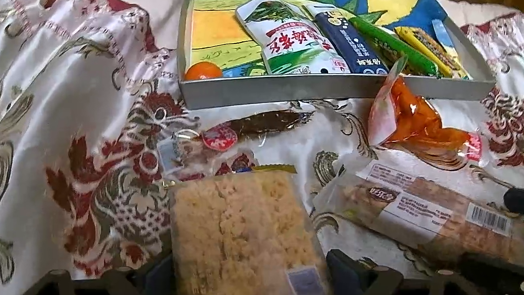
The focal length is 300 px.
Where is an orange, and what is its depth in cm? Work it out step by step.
Pixel: (203, 70)
Edges: (185, 72), (220, 68)
Size in the image = √((220 - 185)² + (72 - 68)²) = 35 px
Actual size ≈ 3.0 cm
Depth = focal length · actual size / size in the image = 300 · 3.0 / 35 = 25.7 cm
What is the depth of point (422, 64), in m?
0.238
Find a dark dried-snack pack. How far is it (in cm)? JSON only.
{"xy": [270, 122], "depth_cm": 23.1}
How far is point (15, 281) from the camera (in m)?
0.111
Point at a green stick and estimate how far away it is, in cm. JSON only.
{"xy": [393, 47], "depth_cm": 26.3}
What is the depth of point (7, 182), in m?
0.128
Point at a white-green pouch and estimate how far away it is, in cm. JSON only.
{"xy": [289, 40], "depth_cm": 27.1}
